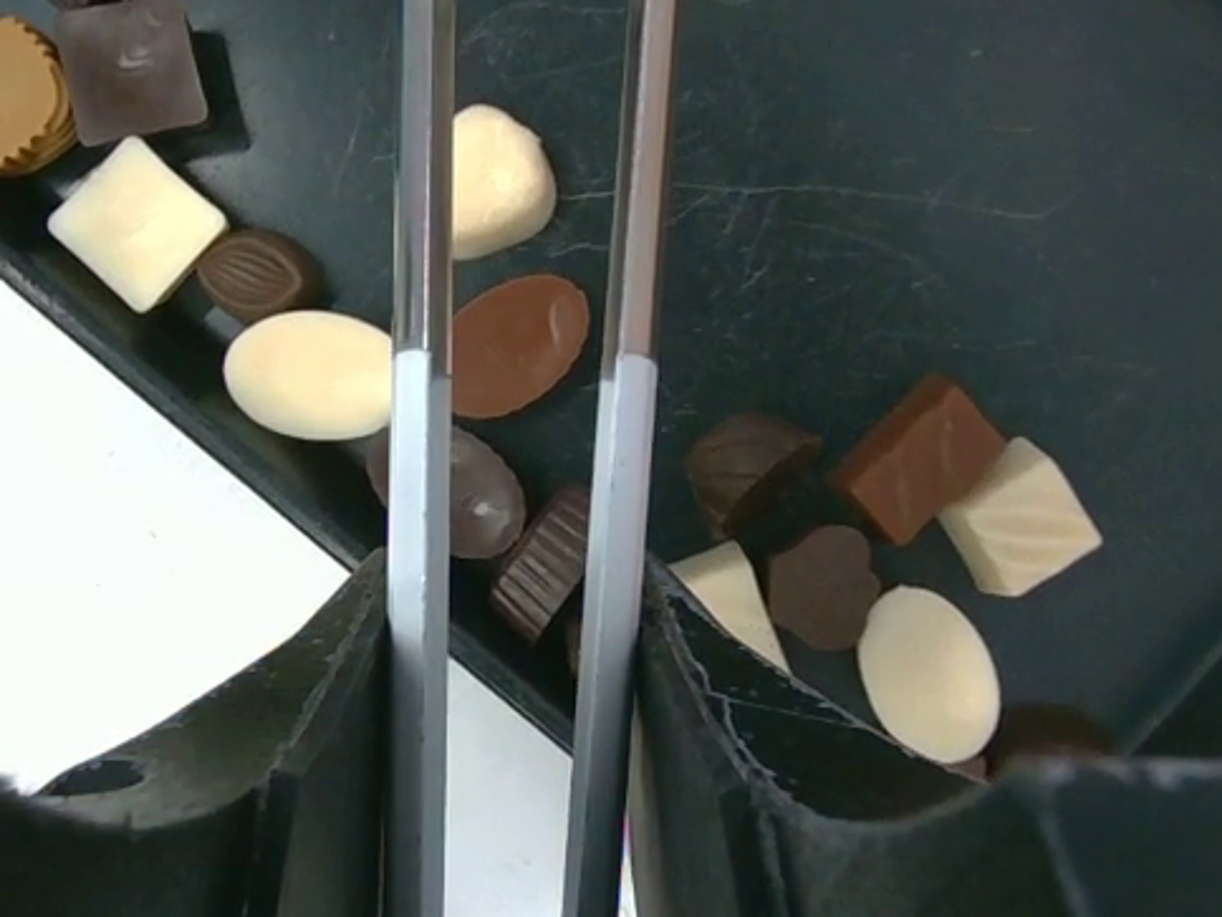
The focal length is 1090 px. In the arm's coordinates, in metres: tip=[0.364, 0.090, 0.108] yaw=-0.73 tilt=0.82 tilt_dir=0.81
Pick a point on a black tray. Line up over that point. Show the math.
Black tray: at (1142, 157)
Spot straight below the gripper: (501, 500)
Offset right in the image ~ 0.144 m
Offset up in the image ~ 0.076 m
Image right, in the arm's axes = (cos(yaw), sin(yaw)) = (cos(-0.73), sin(-0.73)) = (0.745, -0.667)
Image up, in the arm's axes = (-sin(yaw), cos(yaw)) = (0.667, 0.745)
Move = offset right * image right + offset up * image up = 0.144 * (0.745, -0.667) + 0.076 * (0.667, 0.745) = (0.158, -0.039) m
New position = tip + move = (0.364, 0.090) + (0.158, -0.039) = (0.522, 0.051) m
Distance to move = sqrt(0.158**2 + (-0.039)**2) = 0.163 m
Lined up before the move (within 0.02 m)? 0.163 >= 0.02, so no
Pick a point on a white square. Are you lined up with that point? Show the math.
White square: at (140, 226)
Spot straight below the gripper: (501, 500)
Offset right in the image ~ -0.075 m
Offset up in the image ~ 0.057 m
Image right, in the arm's axes = (cos(yaw), sin(yaw)) = (cos(-0.73), sin(-0.73)) = (0.745, -0.667)
Image up, in the arm's axes = (-sin(yaw), cos(yaw)) = (0.667, 0.745)
Move = offset right * image right + offset up * image up = -0.075 * (0.745, -0.667) + 0.057 * (0.667, 0.745) = (-0.018, 0.092) m
New position = tip + move = (0.364, 0.090) + (-0.018, 0.092) = (0.346, 0.182) m
Distance to move = sqrt((-0.018)**2 + 0.092**2) = 0.094 m
Lined up (within 0.02 m)? 0.094 >= 0.02, so no
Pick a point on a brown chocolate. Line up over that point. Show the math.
Brown chocolate: at (927, 453)
Spot straight below the gripper: (501, 500)
Offset right in the image ~ 0.091 m
Offset up in the image ~ 0.011 m
Image right, in the arm's axes = (cos(yaw), sin(yaw)) = (cos(-0.73), sin(-0.73)) = (0.745, -0.667)
Image up, in the arm's axes = (-sin(yaw), cos(yaw)) = (0.667, 0.745)
Move = offset right * image right + offset up * image up = 0.091 * (0.745, -0.667) + 0.011 * (0.667, 0.745) = (0.075, -0.053) m
New position = tip + move = (0.364, 0.090) + (0.075, -0.053) = (0.439, 0.037) m
Distance to move = sqrt(0.075**2 + (-0.053)**2) = 0.092 m
Lined up before the move (within 0.02 m)? 0.092 >= 0.02, so no
